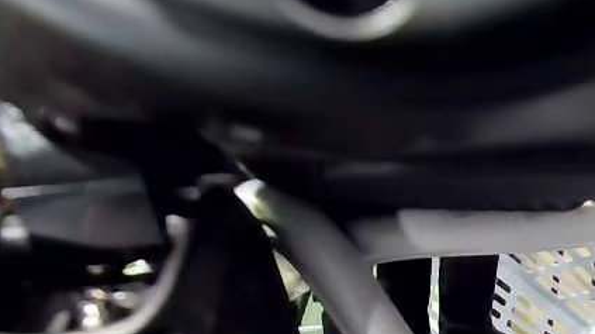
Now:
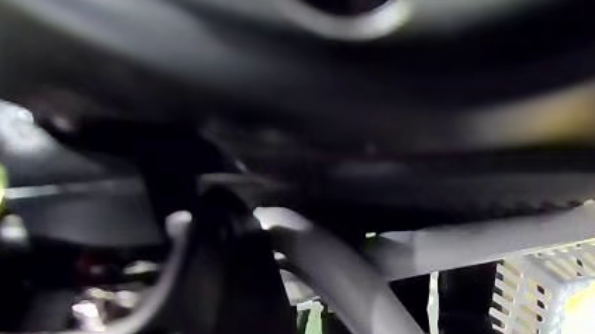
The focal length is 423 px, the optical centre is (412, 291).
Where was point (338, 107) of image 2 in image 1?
on the gripper
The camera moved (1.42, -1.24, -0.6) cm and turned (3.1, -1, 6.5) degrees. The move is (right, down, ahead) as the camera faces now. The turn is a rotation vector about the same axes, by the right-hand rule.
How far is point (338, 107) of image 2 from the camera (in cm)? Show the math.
Match in image 1: it moves with the camera, so can't triangulate
Depth by eye ≈ 5.0 cm
